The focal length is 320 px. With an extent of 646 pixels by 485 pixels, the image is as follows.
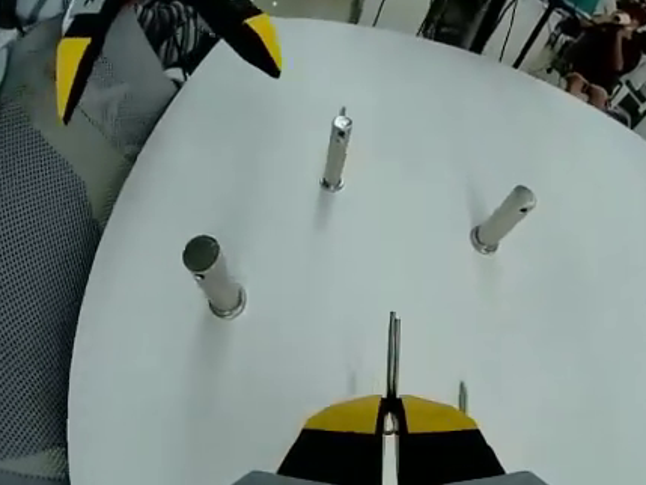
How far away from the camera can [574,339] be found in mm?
201

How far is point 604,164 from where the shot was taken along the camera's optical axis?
1.119 ft

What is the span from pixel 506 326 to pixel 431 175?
0.145 m

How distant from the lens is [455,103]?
338 millimetres

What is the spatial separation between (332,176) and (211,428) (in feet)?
0.632

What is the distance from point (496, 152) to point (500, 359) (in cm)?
22.2

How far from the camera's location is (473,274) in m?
0.224

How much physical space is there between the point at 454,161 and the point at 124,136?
32.5 centimetres

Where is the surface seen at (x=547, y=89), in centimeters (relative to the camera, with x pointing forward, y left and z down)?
(42.9, -39.3, -29.0)

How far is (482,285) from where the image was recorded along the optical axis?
220 millimetres

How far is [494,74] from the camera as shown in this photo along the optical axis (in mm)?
406

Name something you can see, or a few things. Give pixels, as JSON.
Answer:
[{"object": "held cotter pin", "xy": [392, 350]}]

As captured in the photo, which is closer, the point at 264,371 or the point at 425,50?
the point at 264,371

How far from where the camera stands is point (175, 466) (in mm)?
143

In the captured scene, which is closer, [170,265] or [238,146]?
[170,265]

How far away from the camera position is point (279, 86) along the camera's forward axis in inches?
12.49

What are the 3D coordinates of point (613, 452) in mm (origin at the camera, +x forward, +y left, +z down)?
(145, -249, 189)

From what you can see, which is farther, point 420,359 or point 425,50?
point 425,50
